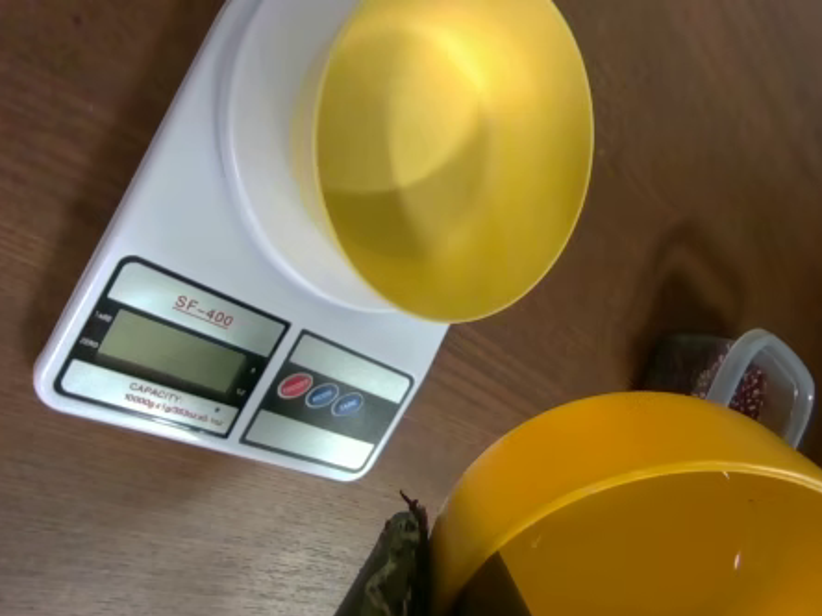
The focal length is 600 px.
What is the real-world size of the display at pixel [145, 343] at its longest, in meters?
0.049 meters
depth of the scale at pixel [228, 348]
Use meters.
0.237 meters
